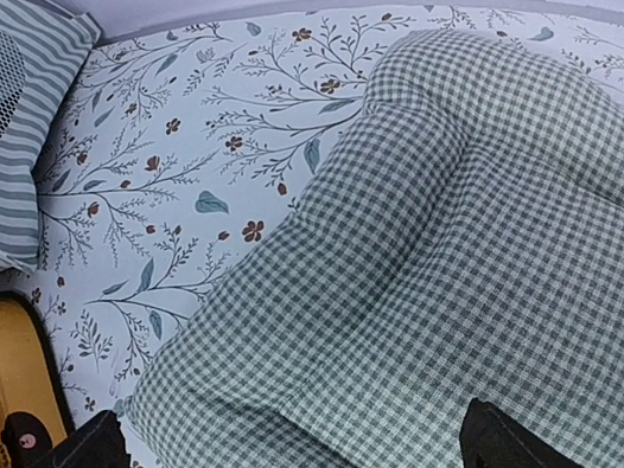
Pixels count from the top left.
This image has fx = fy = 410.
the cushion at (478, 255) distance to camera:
17.7 centimetres
